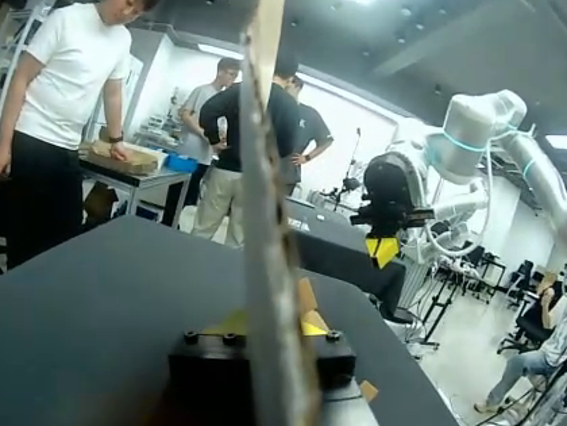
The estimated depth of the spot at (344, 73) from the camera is 13.5 feet.
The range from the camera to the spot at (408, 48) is 9.4 feet.
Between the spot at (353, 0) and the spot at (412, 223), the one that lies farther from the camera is the spot at (353, 0).
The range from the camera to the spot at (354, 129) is 13.8 feet.
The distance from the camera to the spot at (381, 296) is 4.3 feet.
